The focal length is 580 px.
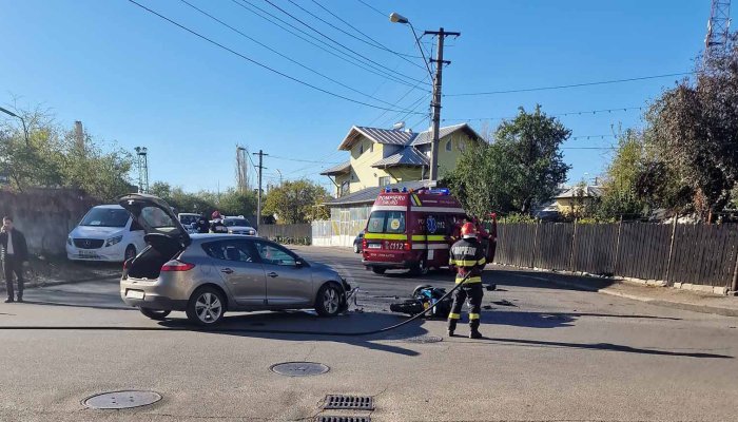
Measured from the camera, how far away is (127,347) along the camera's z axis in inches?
295

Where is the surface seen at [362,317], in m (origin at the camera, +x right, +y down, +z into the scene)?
(-0.12, 1.91, 10.52)

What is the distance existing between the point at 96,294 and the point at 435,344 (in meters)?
8.14

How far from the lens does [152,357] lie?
699 centimetres

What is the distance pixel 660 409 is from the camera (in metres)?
5.46

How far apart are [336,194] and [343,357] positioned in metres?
53.4

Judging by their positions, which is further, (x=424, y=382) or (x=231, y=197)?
(x=231, y=197)

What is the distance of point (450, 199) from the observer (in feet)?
64.2

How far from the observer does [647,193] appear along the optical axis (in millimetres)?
19188

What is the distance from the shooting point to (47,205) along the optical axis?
61.3ft

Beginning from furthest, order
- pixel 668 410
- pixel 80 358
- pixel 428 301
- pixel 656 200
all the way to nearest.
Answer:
1. pixel 656 200
2. pixel 428 301
3. pixel 80 358
4. pixel 668 410

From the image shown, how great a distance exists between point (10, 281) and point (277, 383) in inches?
317

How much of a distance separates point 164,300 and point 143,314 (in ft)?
4.75

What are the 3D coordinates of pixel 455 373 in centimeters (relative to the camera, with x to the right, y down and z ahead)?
(98, 184, 659)

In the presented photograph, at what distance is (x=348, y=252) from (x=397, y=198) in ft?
54.7

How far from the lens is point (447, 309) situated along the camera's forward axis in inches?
416

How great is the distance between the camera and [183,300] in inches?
343

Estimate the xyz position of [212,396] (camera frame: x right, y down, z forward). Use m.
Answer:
(-1.49, 1.76, 5.55)

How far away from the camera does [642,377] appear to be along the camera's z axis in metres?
6.66

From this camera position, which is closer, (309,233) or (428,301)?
(428,301)

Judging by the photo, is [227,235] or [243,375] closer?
[243,375]

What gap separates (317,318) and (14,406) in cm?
561

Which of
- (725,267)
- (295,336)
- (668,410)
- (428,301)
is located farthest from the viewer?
(725,267)
